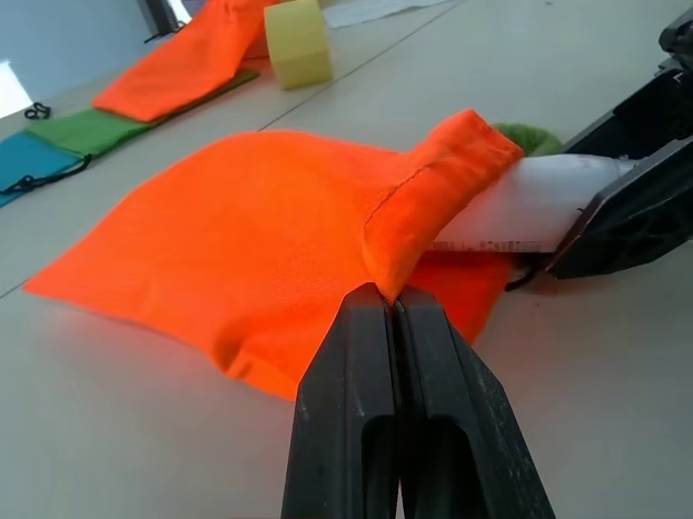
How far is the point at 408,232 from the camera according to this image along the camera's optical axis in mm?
98

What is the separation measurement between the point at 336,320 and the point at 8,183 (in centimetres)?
38.4

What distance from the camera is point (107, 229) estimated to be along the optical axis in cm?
20.7

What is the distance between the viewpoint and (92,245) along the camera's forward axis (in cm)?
20.5

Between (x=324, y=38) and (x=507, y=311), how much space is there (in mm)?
301

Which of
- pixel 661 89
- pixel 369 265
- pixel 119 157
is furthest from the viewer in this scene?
pixel 119 157

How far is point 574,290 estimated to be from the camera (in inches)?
5.91

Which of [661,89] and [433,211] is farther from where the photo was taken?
[661,89]

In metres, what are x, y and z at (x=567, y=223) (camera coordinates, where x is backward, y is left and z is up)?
(-0.144, -0.073, 0.012)

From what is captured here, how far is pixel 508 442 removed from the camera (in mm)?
59

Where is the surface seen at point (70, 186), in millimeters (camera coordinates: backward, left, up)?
(-329, 209, 56)

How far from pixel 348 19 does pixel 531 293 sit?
500 mm

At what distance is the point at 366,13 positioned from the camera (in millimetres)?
548

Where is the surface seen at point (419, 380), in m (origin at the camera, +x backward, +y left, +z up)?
(-0.064, -0.011, -0.018)

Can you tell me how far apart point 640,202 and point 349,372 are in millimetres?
115

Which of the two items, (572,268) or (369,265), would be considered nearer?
(369,265)

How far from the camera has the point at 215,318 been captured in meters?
0.154

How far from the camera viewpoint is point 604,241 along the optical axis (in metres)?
0.139

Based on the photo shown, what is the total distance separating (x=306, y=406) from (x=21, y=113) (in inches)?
23.93

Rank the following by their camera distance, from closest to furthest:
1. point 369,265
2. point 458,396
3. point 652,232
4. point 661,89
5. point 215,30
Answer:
point 458,396 < point 369,265 < point 652,232 < point 661,89 < point 215,30

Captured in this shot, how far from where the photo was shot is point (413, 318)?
0.246 ft

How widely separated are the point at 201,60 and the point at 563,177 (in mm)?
404

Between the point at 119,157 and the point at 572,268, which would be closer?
the point at 572,268
